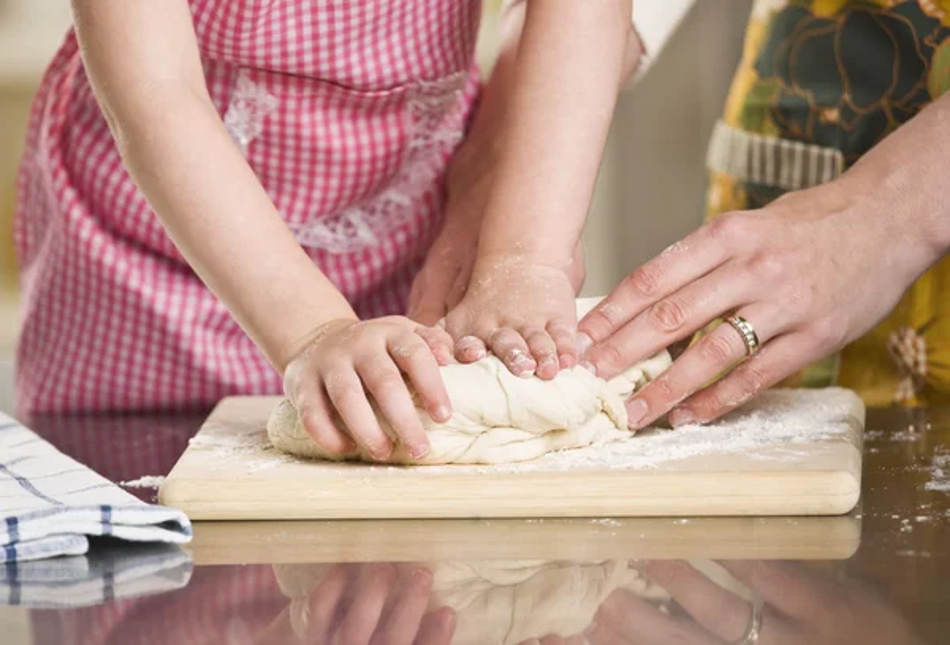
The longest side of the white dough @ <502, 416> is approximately 8.1 inches.
